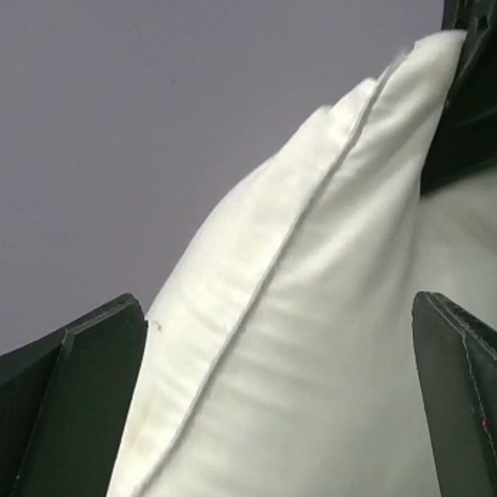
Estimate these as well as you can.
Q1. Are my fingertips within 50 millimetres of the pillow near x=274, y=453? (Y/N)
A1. N

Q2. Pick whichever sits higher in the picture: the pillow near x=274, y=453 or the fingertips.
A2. the fingertips

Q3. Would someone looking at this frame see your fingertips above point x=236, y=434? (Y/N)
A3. Y

